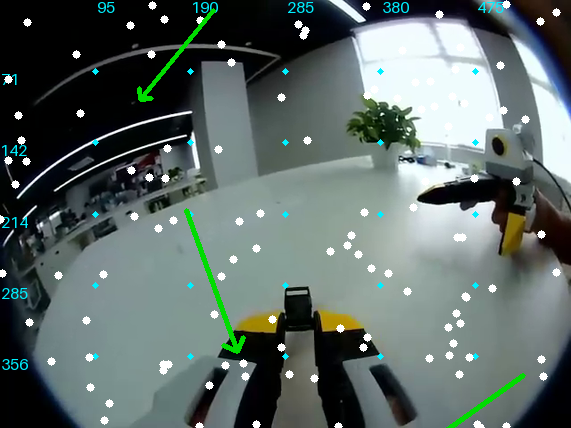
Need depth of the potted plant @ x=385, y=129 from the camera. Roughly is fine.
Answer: Roughly 671 millimeters.
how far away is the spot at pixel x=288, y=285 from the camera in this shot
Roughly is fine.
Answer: Roughly 179 millimeters.
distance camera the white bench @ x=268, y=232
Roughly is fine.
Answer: Roughly 302 millimeters.
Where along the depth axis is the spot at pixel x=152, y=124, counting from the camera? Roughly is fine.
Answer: Roughly 3579 millimeters.
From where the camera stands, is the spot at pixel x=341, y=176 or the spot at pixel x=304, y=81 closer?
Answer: The spot at pixel x=341, y=176.
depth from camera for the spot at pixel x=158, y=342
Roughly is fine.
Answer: Roughly 111 millimeters.
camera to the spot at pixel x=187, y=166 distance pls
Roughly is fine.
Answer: Roughly 5173 millimeters.
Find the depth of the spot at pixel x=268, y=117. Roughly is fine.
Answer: Roughly 2977 millimeters.
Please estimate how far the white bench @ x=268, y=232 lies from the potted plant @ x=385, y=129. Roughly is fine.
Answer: Roughly 709 millimeters.
